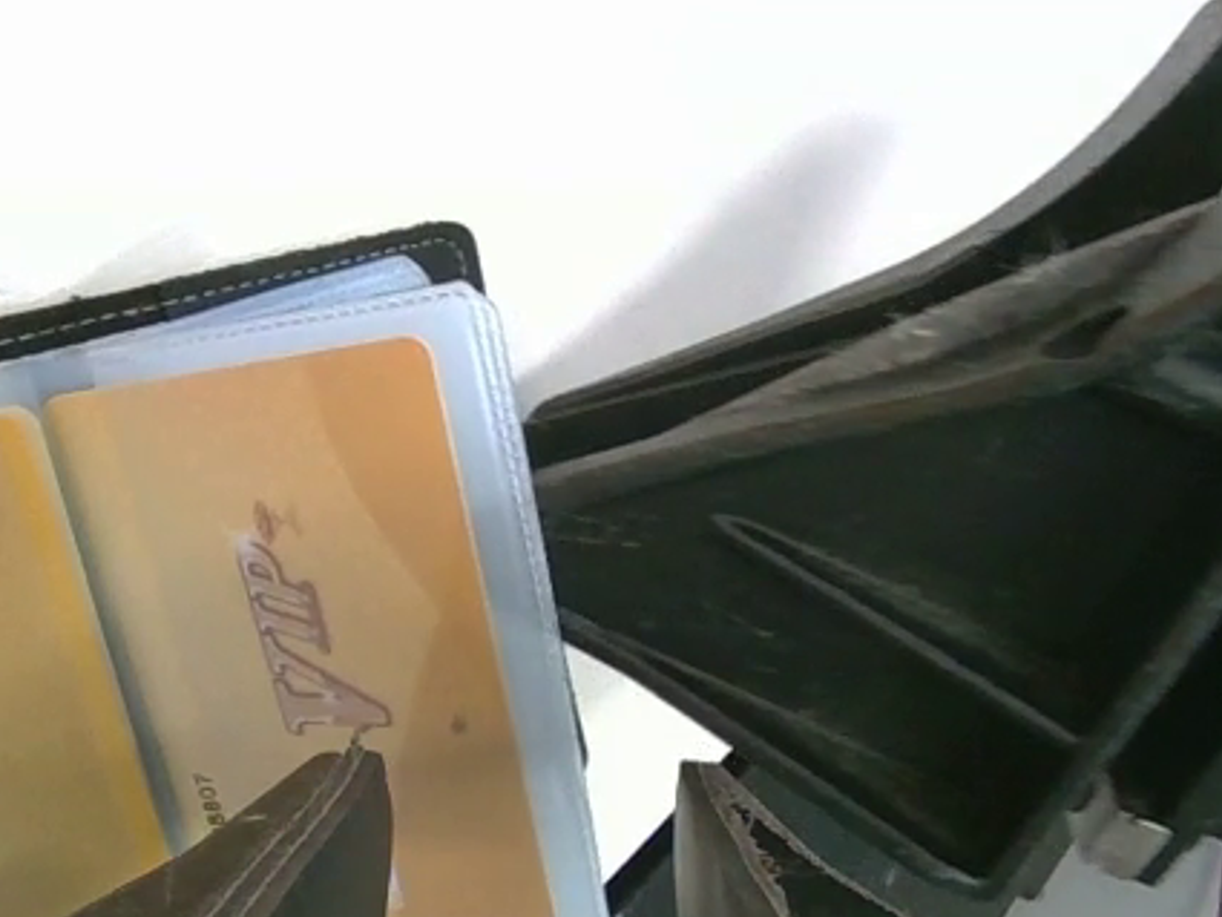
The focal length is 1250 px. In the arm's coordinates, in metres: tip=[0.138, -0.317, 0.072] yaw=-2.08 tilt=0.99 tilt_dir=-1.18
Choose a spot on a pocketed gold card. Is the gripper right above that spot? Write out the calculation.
Pocketed gold card: at (309, 613)
Going straight down, the gripper lands at: (486, 766)
Offset right in the picture ~ -0.014 m
Offset up in the picture ~ 0.019 m
Picture right, in the arm's axes = (cos(yaw), sin(yaw)) = (cos(-2.08), sin(-2.08)) = (-0.487, -0.873)
Picture up, in the arm's axes = (-sin(yaw), cos(yaw)) = (0.873, -0.487)
Move = offset right * picture right + offset up * picture up = -0.014 * (-0.487, -0.873) + 0.019 * (0.873, -0.487) = (0.023, 0.003) m
Goal = tip + move = (0.138, -0.317) + (0.023, 0.003) = (0.161, -0.314) m
Distance to move = sqrt(0.023**2 + 0.003**2) = 0.023 m
Lined up (within 0.02 m)? 0.023 >= 0.02, so no
